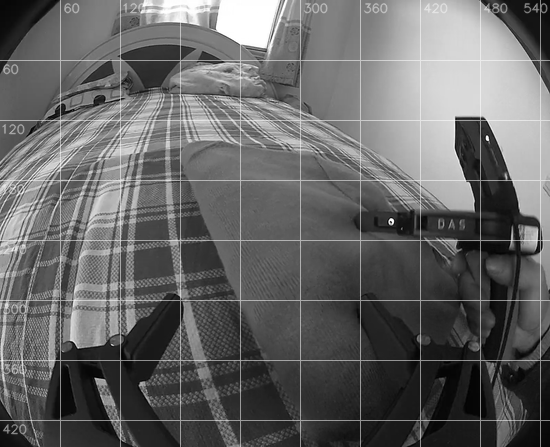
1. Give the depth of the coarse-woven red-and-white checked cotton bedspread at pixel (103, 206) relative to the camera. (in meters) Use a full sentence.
In this image, the depth of the coarse-woven red-and-white checked cotton bedspread at pixel (103, 206) is roughly 0.177 meters.
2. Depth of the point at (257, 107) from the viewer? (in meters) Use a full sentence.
The distance between the lens and the point at (257, 107) is 0.752 meters.
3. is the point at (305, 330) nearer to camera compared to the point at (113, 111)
yep
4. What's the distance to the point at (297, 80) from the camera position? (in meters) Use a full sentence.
Measured from the camera, the point at (297, 80) is 1.359 meters away.
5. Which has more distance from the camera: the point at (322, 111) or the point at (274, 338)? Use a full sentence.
Out of the point at (274, 338) and the point at (322, 111), the one further from the camera is the point at (322, 111).
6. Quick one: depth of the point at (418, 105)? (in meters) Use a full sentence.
The distance from the camera to the point at (418, 105) is 0.958 meters.
